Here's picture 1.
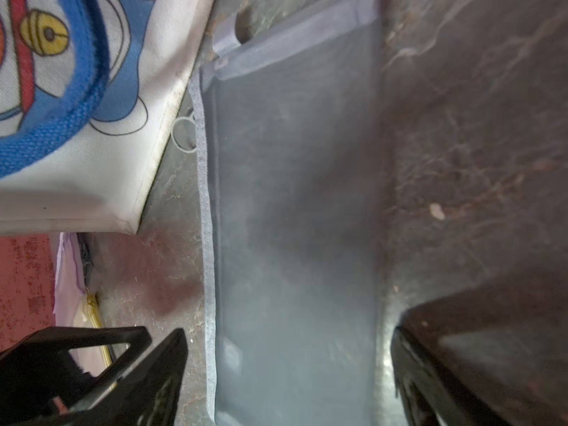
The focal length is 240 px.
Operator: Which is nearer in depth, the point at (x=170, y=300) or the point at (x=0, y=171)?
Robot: point at (x=0, y=171)
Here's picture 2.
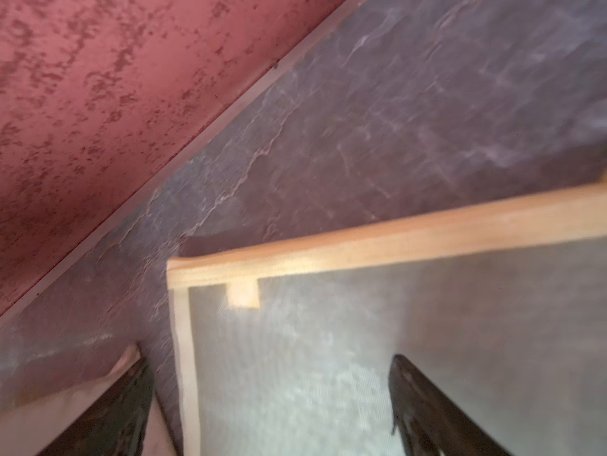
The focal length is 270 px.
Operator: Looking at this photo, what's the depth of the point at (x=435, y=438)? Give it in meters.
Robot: 0.078
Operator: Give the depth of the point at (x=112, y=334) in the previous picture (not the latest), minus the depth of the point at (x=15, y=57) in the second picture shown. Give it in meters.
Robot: 0.083
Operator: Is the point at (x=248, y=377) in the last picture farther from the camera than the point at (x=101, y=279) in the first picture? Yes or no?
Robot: No.
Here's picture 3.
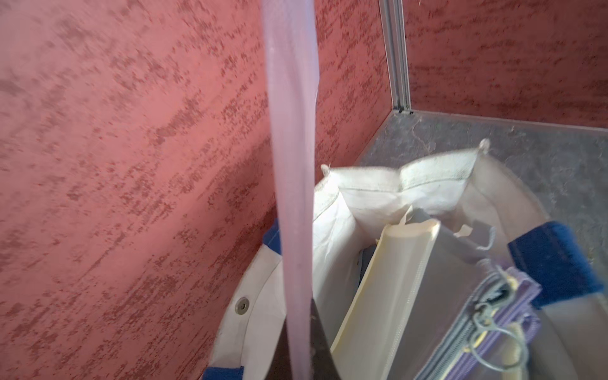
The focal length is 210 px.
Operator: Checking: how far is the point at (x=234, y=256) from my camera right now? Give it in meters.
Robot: 0.378
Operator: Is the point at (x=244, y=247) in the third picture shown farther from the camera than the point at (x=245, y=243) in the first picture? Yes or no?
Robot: Yes.
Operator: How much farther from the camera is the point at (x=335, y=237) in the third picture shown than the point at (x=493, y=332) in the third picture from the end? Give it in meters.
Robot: 0.182
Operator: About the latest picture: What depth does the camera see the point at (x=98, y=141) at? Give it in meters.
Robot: 0.212
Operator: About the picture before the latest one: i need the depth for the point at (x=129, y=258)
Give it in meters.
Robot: 0.198
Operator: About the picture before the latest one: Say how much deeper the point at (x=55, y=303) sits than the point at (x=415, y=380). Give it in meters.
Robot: 0.164
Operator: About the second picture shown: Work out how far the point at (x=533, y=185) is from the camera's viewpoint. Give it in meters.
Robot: 0.099
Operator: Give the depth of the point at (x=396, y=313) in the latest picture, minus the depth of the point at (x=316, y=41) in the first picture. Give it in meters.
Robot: 0.051
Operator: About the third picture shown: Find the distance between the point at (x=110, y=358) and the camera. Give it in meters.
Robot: 0.288
